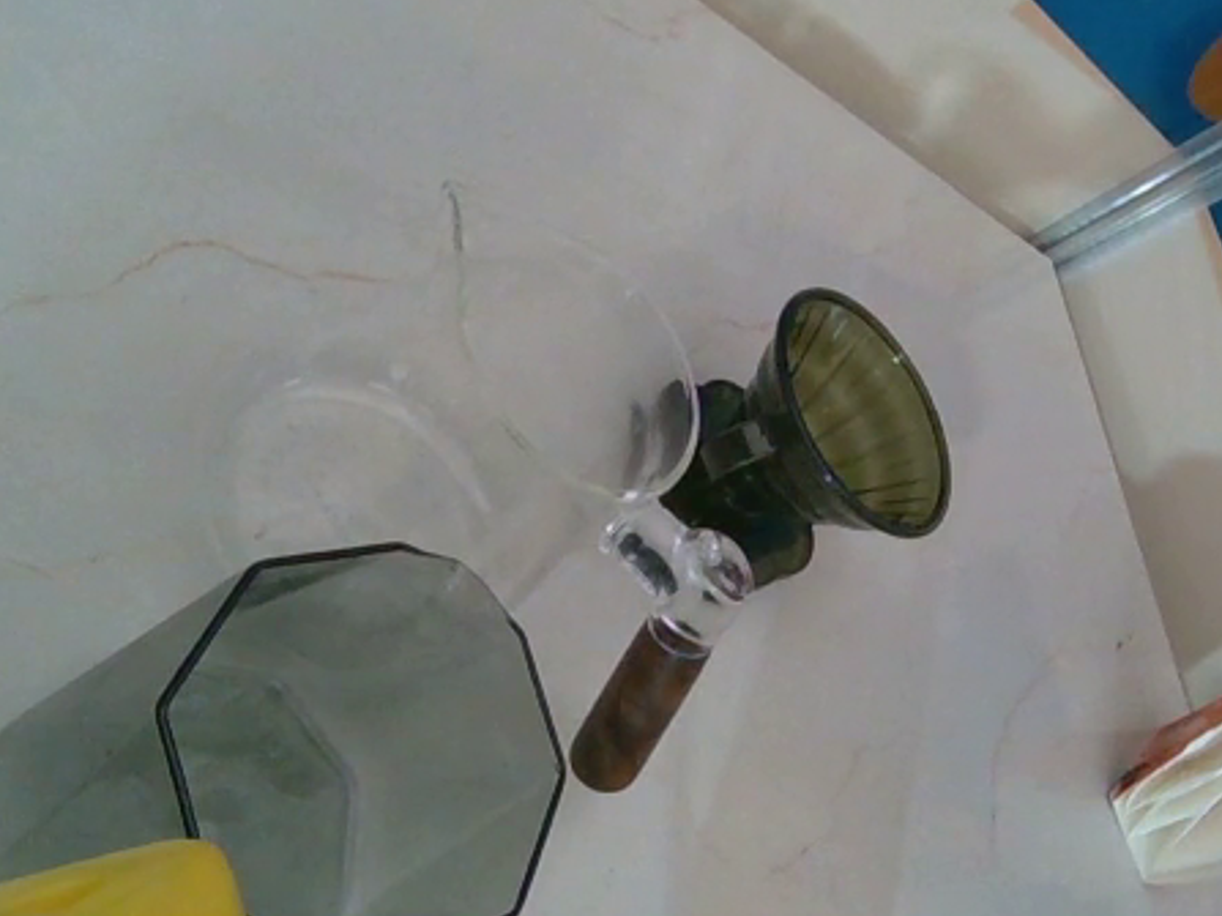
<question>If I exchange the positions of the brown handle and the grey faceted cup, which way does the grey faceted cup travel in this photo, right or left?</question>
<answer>right</answer>
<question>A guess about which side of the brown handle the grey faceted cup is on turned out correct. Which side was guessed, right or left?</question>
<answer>left</answer>
